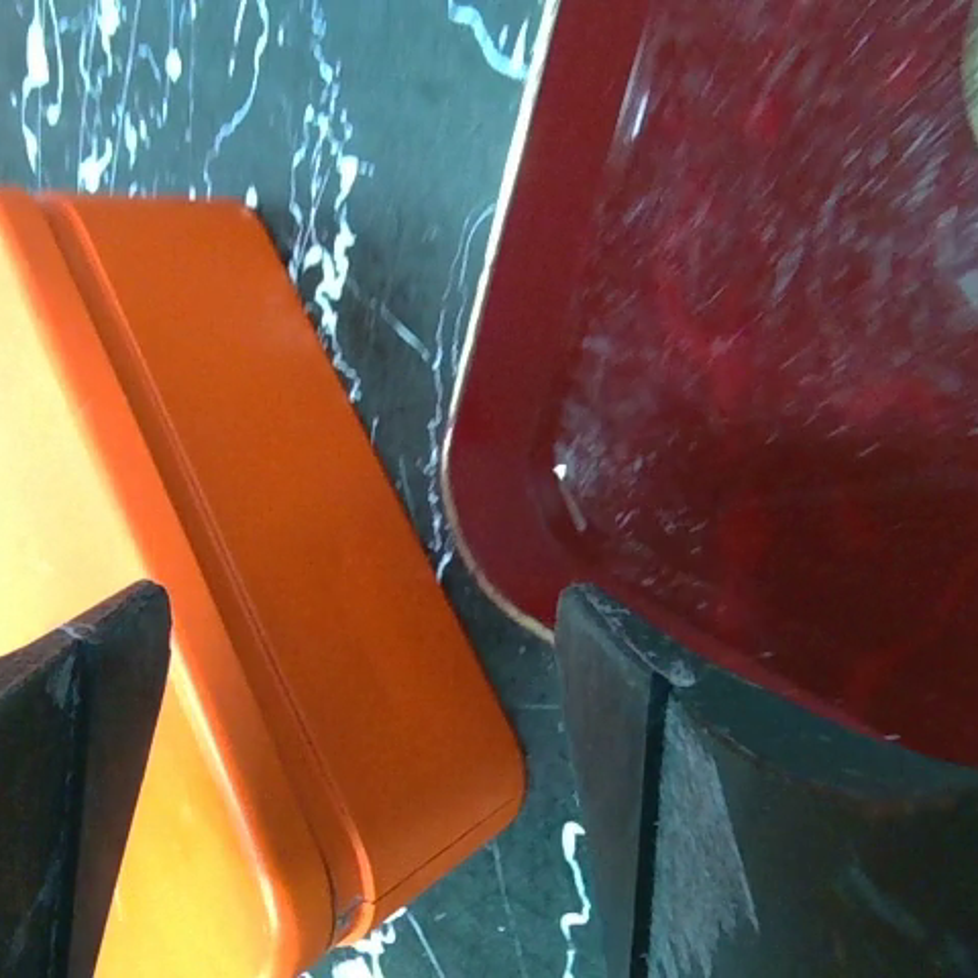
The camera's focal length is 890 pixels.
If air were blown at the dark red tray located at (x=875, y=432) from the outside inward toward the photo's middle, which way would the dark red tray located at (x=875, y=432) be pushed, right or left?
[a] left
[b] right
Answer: a
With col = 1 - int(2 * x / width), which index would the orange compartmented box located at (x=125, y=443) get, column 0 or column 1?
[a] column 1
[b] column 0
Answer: a
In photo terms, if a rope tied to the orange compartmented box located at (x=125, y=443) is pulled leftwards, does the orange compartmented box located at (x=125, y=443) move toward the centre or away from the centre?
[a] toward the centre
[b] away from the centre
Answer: b
